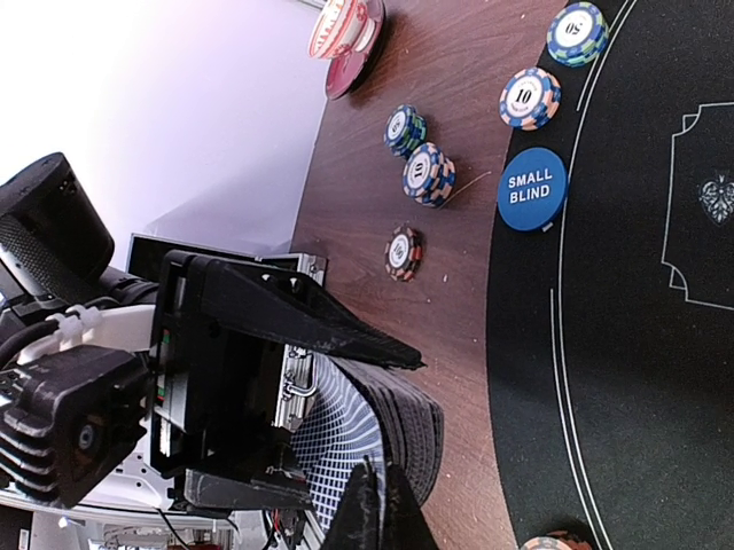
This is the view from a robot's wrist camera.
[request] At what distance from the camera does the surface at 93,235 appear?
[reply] Approximately 15.8 centimetres.
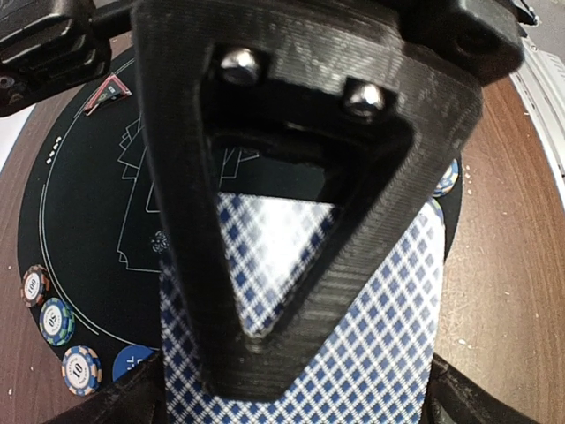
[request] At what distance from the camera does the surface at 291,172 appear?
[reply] Approximately 22.7 centimetres.
